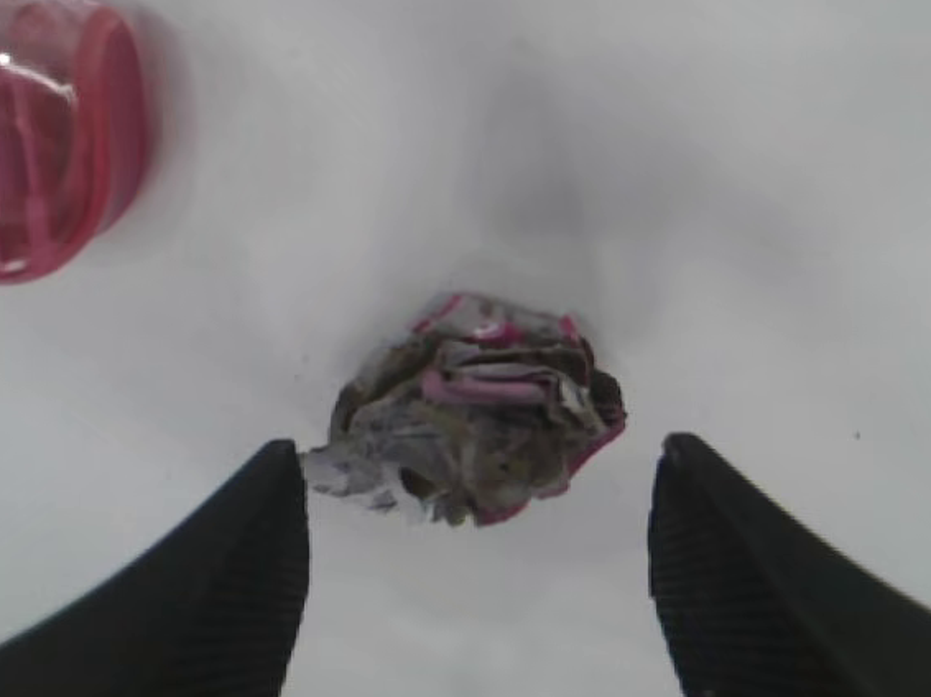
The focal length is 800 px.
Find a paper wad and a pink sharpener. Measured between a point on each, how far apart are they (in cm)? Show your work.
Paper wad: pixel (467, 406), depth: about 12.3 cm
Pink sharpener: pixel (37, 127), depth: about 10.7 cm
Offset in the image plane: about 6.9 cm
Depth offset = 12.3 - 10.7 = 1.6 cm
Straight-line distance = sqrt(offset in the image plane^2 + depth offset^2) = sqrt(6.9^2 + 1.6^2) = 7.1 cm
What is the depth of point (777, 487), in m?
0.15
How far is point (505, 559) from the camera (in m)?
0.16
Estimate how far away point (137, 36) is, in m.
0.12
